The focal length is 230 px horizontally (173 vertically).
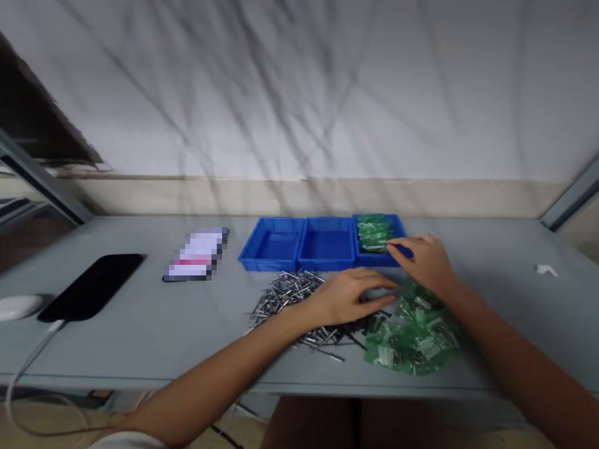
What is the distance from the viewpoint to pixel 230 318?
0.377 meters

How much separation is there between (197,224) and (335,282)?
0.403m

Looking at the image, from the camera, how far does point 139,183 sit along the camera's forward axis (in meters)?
0.578

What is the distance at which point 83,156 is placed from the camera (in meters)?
0.543

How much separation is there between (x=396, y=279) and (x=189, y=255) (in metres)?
0.389

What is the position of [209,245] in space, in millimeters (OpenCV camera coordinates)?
(-182, 54, 507)

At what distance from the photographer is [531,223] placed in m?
0.488

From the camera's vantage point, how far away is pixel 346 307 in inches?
11.63

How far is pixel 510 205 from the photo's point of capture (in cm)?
47.7

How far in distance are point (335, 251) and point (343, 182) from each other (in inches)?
7.67

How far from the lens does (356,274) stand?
31.3 cm

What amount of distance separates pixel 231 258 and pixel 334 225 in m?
0.218

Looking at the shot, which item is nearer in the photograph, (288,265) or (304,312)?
(304,312)

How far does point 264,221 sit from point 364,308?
293 mm

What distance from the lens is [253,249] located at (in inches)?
18.06

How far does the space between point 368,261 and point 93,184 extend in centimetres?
67.9

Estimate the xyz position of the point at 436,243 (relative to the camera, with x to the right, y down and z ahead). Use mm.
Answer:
(212, 39, 344)

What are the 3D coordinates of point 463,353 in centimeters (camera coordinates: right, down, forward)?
(20.3, 21.0, 29.0)

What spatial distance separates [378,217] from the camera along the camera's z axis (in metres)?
0.468
